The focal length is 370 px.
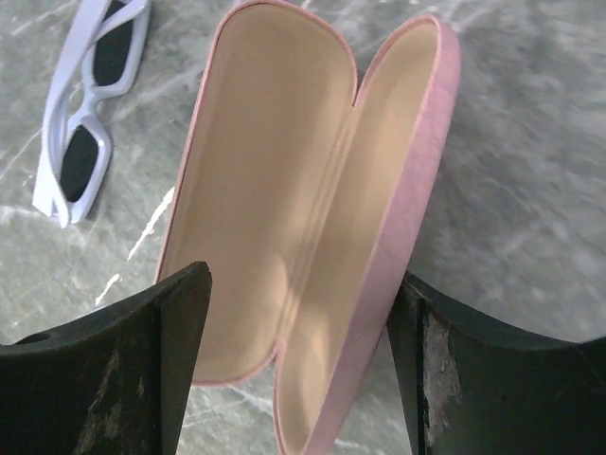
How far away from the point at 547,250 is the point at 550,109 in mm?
51

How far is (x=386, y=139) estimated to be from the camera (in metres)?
0.126

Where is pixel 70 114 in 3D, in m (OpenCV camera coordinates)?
(-0.159, -0.073, 0.244)

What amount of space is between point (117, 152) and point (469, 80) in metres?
0.198

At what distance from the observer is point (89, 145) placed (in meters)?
0.227

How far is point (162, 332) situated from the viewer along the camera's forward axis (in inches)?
3.93

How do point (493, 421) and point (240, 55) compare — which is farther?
point (240, 55)

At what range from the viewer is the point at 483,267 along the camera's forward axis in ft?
0.475

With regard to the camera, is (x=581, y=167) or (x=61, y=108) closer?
(x=581, y=167)

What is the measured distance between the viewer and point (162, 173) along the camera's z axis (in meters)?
0.212

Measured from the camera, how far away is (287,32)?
0.145 metres

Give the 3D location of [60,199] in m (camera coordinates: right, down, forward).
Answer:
(-0.145, -0.015, 0.214)

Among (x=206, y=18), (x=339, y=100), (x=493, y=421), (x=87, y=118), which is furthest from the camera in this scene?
(x=87, y=118)

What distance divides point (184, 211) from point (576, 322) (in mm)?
154

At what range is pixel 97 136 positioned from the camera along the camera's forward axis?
22.4 centimetres

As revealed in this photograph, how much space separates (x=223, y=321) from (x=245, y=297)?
0.048ft

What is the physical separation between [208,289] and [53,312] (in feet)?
0.595

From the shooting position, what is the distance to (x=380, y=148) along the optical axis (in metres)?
0.130

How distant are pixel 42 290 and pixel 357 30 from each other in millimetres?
268

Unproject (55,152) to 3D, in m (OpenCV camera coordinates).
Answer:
(-0.148, -0.042, 0.213)

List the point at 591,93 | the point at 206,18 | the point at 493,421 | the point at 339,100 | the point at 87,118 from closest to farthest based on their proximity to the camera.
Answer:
1. the point at 493,421
2. the point at 591,93
3. the point at 339,100
4. the point at 206,18
5. the point at 87,118

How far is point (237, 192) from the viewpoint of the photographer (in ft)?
0.535
